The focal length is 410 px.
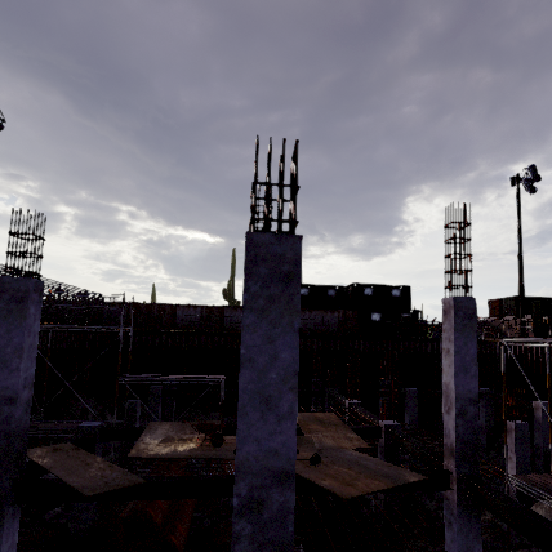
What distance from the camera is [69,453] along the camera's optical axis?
35.2ft

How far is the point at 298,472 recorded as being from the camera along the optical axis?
9.19 meters

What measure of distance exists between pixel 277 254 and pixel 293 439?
6.25ft

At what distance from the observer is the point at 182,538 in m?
14.0

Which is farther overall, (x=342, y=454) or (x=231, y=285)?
(x=231, y=285)

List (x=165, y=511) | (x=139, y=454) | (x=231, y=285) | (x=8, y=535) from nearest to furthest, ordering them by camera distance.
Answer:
1. (x=8, y=535)
2. (x=139, y=454)
3. (x=165, y=511)
4. (x=231, y=285)

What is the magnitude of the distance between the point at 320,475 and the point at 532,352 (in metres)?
21.0

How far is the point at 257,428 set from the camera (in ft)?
13.5

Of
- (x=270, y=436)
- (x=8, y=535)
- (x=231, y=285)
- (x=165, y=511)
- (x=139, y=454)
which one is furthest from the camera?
(x=231, y=285)

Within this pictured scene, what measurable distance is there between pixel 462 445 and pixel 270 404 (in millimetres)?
7168

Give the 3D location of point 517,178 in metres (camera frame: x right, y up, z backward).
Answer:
(16.83, 6.69, -27.48)

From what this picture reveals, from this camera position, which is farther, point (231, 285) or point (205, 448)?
point (231, 285)

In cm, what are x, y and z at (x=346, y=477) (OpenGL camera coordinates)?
(157, -446, -884)

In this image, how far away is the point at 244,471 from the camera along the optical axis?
406 cm

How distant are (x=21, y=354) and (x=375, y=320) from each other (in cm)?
3173

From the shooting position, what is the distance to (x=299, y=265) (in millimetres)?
4405

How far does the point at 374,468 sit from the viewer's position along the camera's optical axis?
945 cm

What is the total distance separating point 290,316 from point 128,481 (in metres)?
6.59

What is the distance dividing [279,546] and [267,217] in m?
3.33

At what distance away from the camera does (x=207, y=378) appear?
1702 centimetres

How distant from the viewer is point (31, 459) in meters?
10.2

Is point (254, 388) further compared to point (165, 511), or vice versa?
point (165, 511)

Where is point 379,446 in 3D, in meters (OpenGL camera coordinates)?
(3.76, -6.15, -14.31)
